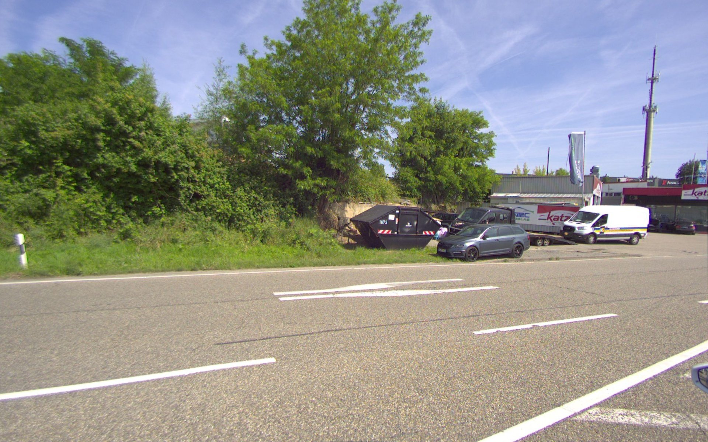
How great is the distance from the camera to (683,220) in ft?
128

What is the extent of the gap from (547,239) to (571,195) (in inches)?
361

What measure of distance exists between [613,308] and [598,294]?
141cm

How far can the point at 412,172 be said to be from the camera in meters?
28.7

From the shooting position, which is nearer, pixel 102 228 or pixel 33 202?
pixel 33 202

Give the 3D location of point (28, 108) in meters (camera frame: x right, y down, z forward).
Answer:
(-11.93, -4.02, 13.20)

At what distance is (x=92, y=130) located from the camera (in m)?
12.3

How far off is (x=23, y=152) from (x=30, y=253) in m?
3.85

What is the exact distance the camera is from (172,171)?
13348 millimetres

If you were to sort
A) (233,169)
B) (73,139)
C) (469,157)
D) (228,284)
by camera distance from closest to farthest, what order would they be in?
1. (228,284)
2. (73,139)
3. (233,169)
4. (469,157)

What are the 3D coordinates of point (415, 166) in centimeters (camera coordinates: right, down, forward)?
(465, -438, 2887)

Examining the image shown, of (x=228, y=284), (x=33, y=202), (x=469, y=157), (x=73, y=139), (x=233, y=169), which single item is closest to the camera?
(x=228, y=284)

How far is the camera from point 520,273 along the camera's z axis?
36.4 ft

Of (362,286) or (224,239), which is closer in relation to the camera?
(362,286)

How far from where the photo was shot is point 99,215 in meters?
12.8

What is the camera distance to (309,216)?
55.1ft

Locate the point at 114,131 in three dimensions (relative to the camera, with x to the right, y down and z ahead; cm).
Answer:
(-839, -309, 1260)

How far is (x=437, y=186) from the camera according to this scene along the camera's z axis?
29.8 meters

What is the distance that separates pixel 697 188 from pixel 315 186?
42.7m

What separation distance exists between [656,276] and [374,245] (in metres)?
9.84

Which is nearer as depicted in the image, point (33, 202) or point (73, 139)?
point (33, 202)

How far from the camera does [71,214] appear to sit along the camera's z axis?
1219 cm

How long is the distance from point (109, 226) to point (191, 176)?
332cm
